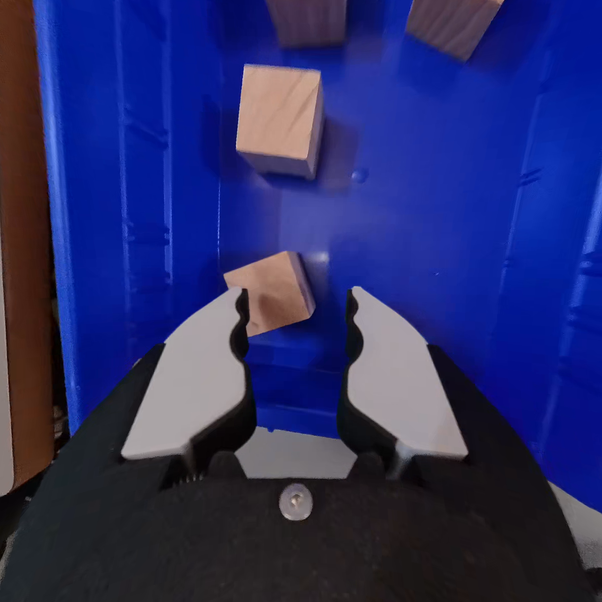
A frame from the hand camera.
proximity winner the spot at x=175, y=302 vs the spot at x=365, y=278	the spot at x=175, y=302
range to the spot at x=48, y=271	22.0 centimetres
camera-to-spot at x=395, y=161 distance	17.2 centimetres
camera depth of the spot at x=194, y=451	6.2 centimetres
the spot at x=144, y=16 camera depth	12.3 centimetres
